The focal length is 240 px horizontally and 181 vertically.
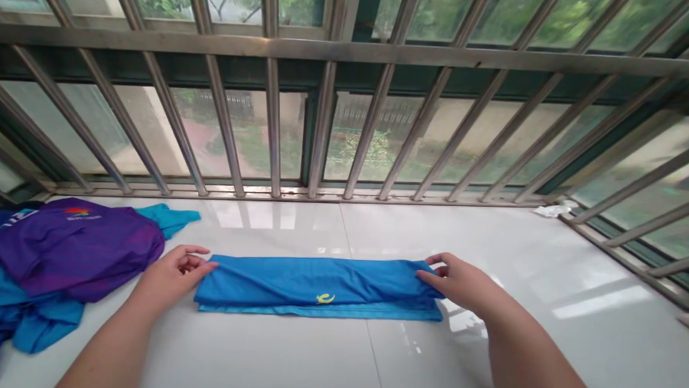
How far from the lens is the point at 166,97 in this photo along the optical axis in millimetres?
409

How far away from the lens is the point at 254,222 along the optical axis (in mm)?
754

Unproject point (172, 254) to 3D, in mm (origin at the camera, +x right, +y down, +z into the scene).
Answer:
(-283, 131, 339)

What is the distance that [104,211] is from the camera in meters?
0.421

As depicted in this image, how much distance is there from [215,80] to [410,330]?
2.140 feet

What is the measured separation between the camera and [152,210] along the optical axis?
504mm

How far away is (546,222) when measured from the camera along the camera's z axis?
2.565ft

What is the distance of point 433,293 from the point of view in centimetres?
42.9

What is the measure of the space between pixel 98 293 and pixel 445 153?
79.0 centimetres

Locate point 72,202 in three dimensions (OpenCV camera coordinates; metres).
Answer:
(-0.563, 0.020, 0.401)

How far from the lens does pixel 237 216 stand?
0.711 meters

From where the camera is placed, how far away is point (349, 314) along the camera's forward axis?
1.321ft

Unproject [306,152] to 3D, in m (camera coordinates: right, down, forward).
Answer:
(-0.109, -0.147, 0.653)

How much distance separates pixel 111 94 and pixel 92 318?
516 mm

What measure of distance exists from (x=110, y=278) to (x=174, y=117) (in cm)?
41.7

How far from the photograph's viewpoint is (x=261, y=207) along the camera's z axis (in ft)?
2.278
